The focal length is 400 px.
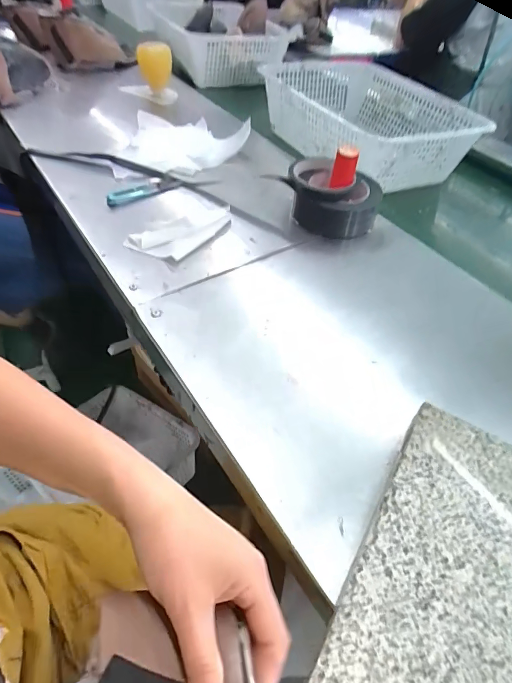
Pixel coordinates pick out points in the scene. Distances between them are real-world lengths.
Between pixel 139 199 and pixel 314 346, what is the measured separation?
0.347 meters

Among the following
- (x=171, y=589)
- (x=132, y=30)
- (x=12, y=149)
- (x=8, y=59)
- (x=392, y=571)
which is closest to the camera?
(x=171, y=589)

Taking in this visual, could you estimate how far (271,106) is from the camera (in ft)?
2.852

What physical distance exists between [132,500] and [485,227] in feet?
2.940

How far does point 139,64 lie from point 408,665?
1163mm

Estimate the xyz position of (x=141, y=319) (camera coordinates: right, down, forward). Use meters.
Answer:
(-0.126, -0.024, 0.441)

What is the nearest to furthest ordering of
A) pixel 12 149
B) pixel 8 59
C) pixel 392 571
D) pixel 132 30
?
pixel 392 571 → pixel 8 59 → pixel 12 149 → pixel 132 30

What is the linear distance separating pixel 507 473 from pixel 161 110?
0.898 meters

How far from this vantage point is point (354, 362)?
50.7 cm

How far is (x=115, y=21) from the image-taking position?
4.902 feet

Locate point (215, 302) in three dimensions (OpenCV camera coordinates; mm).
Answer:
(-47, -45, 464)

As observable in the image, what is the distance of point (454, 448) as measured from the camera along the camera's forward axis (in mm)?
342

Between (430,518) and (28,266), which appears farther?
(28,266)

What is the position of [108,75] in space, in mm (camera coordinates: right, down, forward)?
(-359, -649, 975)

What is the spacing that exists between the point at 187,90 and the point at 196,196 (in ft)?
1.667

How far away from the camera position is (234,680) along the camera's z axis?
0.210m

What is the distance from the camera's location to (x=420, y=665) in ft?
0.800

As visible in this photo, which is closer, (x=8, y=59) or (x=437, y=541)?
(x=437, y=541)

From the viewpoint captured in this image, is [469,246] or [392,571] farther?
[469,246]

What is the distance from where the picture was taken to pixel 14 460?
0.257 m

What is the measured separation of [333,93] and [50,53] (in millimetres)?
711

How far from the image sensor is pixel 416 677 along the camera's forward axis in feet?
0.786

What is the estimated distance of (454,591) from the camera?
10.65 inches
